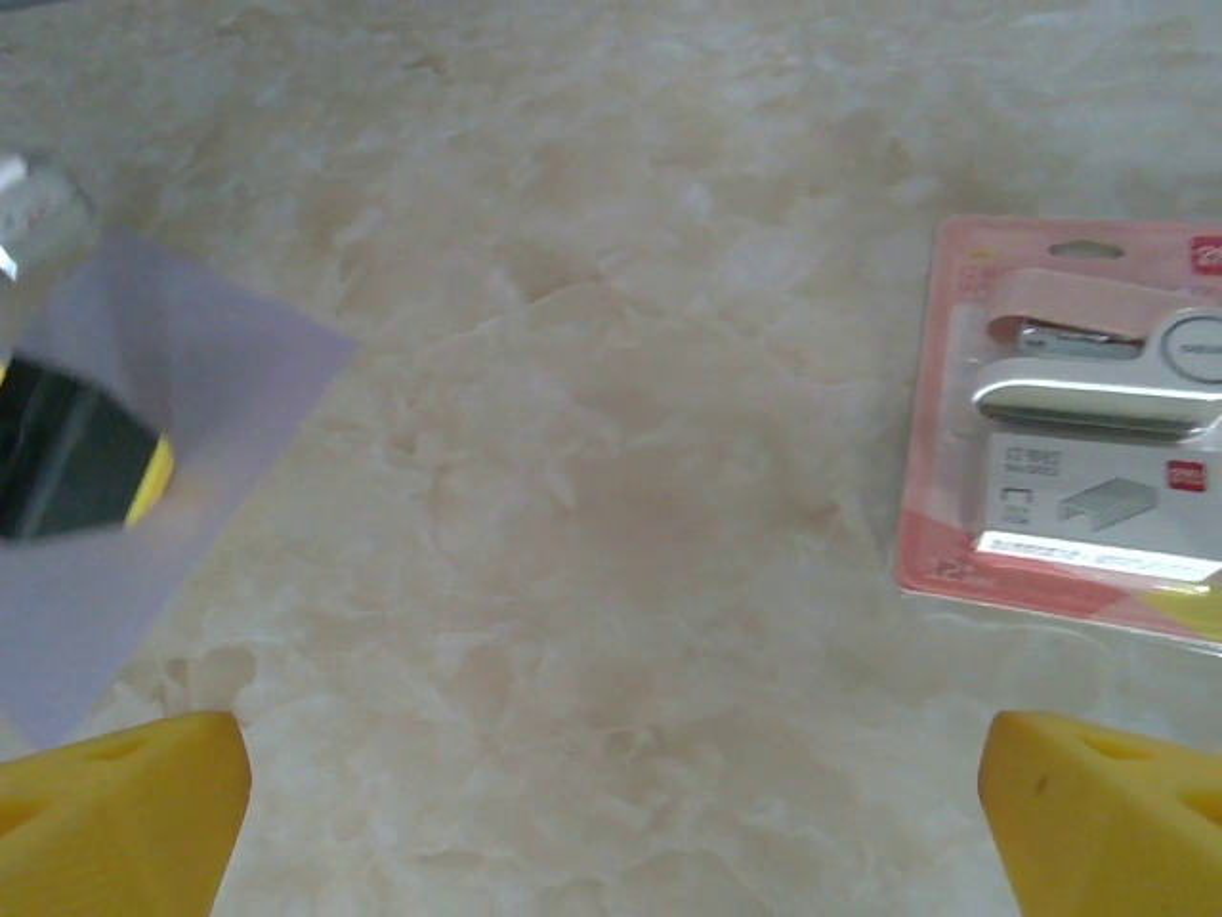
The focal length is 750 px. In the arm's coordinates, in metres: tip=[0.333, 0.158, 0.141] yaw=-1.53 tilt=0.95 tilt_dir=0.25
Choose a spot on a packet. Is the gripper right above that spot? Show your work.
Packet: at (1062, 486)
Going straight down, the gripper lands at: (749, 800)
Error right in the image ≈ 0.093 m
Error up in the image ≈ 0.074 m
Image right, in the arm's axes = (cos(yaw), sin(yaw)) = (cos(-1.53), sin(-1.53)) = (0.041, -0.999)
Image up, in the arm's axes = (-sin(yaw), cos(yaw)) = (0.999, 0.041)
Move = error right · image right + error up · image up = 0.093 · (0.041, -0.999) + 0.074 · (0.999, 0.041) = (0.078, -0.090) m
Goal = tip + move = (0.333, 0.158) + (0.078, -0.090) = (0.411, 0.068) m
Distance to move = √(0.078² + (-0.090)²) = 0.119 m
Lined up (within 0.02 m)? 0.119 ≥ 0.02, so no
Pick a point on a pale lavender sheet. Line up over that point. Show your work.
Pale lavender sheet: at (218, 363)
Going straight down, the gripper lands at: (749, 800)
Error right in the image ≈ -0.220 m
Error up in the image ≈ 0.183 m
Image right, in the arm's axes = (cos(yaw), sin(yaw)) = (cos(-1.53), sin(-1.53)) = (0.041, -0.999)
Image up, in the arm's axes = (-sin(yaw), cos(yaw)) = (0.999, 0.041)
Move = error right · image right + error up · image up = -0.220 · (0.041, -0.999) + 0.183 · (0.999, 0.041) = (0.174, 0.227) m
Goal = tip + move = (0.333, 0.158) + (0.174, 0.227) = (0.507, 0.385) m
Distance to move = √(0.174² + 0.227²) = 0.286 m
Lined up to begin with (within 0.02 m)? 0.286 ≥ 0.02, so no
